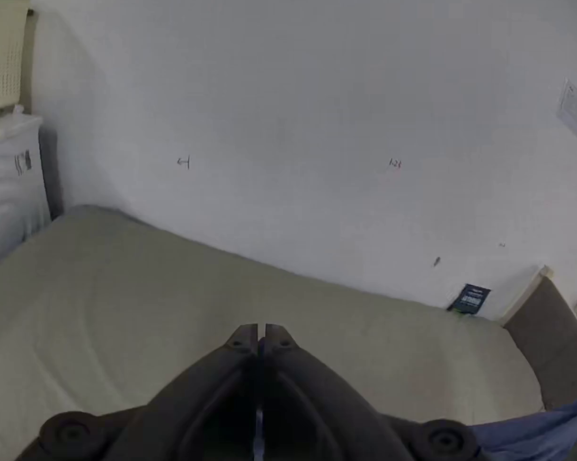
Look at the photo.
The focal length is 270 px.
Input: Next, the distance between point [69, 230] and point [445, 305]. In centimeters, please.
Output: That's roughly 152.1cm.
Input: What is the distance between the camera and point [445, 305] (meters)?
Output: Roughly 1.044m from the viewpoint.
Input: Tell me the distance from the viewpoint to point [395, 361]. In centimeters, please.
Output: Around 71.9cm.
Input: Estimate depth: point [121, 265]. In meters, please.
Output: 0.707m or so.
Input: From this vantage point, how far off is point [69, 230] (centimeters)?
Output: It's 72.0cm away.
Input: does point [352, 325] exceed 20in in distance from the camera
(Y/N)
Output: Y.
